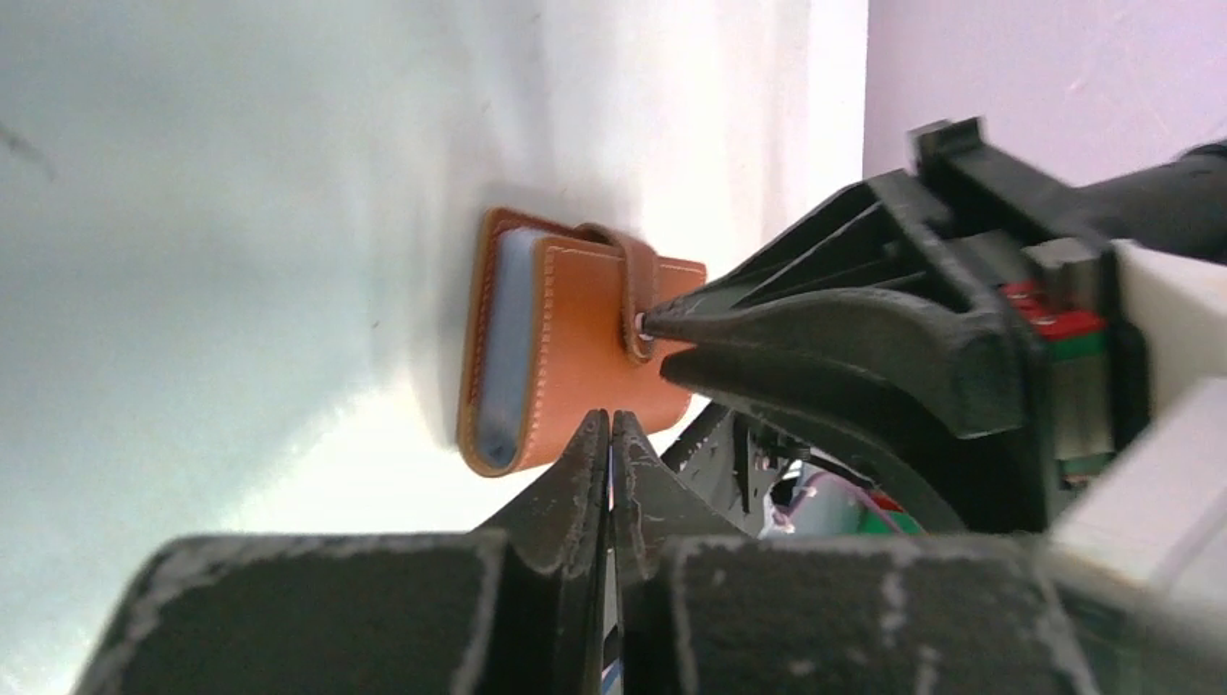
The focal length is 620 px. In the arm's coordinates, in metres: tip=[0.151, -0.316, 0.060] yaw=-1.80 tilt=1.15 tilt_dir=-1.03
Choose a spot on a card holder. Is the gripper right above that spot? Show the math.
Card holder: at (560, 358)
Spot straight below the gripper: (610, 424)
Gap right in the picture ~ 0.015 m (as if seen from straight overhead; perspective puts the point's pixel left of the landing spot)
Gap up in the picture ~ 0.011 m
Picture right, in the arm's axes = (cos(yaw), sin(yaw)) = (cos(-1.80), sin(-1.80)) = (-0.227, -0.974)
Picture up, in the arm's axes = (-sin(yaw), cos(yaw)) = (0.974, -0.227)
Move = gap right * picture right + gap up * picture up = 0.015 * (-0.227, -0.974) + 0.011 * (0.974, -0.227) = (0.007, -0.017) m
Goal = tip + move = (0.151, -0.316) + (0.007, -0.017) = (0.158, -0.333) m
Length of the move = sqrt(0.007**2 + (-0.017)**2) = 0.018 m
Lined up (within 0.02 m)? 0.018 < 0.02, so yes
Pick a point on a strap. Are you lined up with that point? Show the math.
Strap: at (637, 254)
Spot straight below the gripper: (610, 424)
Gap right in the picture ~ 0.058 m
Gap up in the picture ~ 0.038 m
Picture right, in the arm's axes = (cos(yaw), sin(yaw)) = (cos(-1.80), sin(-1.80)) = (-0.227, -0.974)
Picture up, in the arm's axes = (-sin(yaw), cos(yaw)) = (0.974, -0.227)
Move = gap right * picture right + gap up * picture up = 0.058 * (-0.227, -0.974) + 0.038 * (0.974, -0.227) = (0.024, -0.065) m
Goal = tip + move = (0.151, -0.316) + (0.024, -0.065) = (0.175, -0.381) m
Length of the move = sqrt(0.024**2 + (-0.065)**2) = 0.069 m
Lined up (within 0.02 m)? 0.069 >= 0.02, so no
